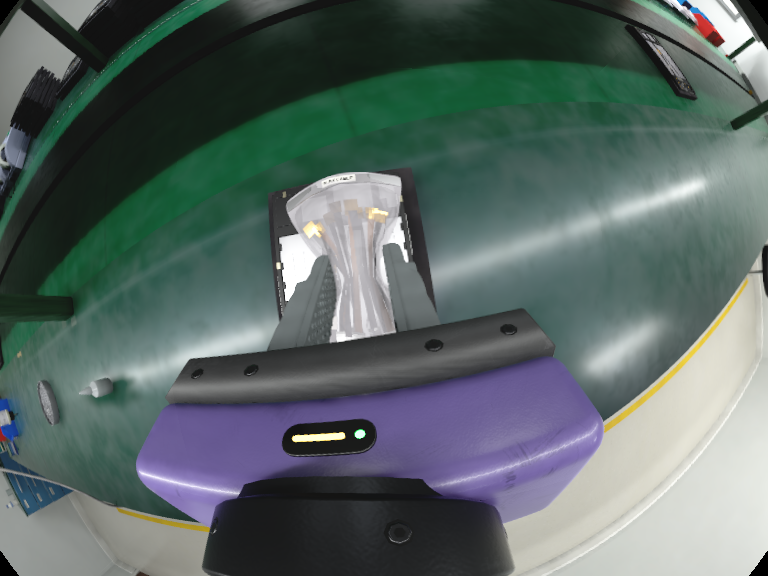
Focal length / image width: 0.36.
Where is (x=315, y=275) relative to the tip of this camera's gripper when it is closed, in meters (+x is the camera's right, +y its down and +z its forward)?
(-0.021, 0.008, -0.035)

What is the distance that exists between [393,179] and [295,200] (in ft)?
0.231

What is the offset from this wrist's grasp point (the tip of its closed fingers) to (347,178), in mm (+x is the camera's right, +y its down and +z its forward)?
(-8, -59, -7)

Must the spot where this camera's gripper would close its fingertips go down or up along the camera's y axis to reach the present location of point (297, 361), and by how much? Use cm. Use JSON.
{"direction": "down", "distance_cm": 3.4}

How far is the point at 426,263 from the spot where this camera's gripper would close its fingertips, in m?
0.092

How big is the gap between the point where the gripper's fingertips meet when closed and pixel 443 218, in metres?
0.132

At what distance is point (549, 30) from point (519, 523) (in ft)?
6.096

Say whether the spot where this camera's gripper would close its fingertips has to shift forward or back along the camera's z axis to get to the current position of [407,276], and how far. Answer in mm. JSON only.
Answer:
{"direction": "back", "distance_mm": 54}

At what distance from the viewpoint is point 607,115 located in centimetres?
27.9

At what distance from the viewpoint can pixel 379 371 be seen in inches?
2.52

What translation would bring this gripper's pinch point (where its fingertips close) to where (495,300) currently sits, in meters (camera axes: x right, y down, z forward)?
(0.130, 0.027, 0.087)

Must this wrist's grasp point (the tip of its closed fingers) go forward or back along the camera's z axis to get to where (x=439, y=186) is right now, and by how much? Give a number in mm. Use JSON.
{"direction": "forward", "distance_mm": 93}

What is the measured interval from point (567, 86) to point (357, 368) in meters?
0.485

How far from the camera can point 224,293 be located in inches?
10.91

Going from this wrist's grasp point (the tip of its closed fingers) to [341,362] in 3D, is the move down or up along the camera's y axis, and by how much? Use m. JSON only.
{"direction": "down", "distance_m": 0.034}

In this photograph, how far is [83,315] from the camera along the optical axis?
0.281 m

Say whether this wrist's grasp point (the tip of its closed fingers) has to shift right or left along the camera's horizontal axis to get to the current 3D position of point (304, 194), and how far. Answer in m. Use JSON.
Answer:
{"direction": "left", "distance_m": 0.039}

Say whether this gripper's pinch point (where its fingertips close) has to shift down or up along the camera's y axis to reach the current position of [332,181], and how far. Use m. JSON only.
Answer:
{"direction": "up", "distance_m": 0.057}

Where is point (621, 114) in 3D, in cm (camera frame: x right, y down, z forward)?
(39.2, -28.6, 27.9)

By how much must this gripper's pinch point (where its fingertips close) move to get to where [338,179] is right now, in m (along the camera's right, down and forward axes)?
(-0.015, -0.058, -0.008)
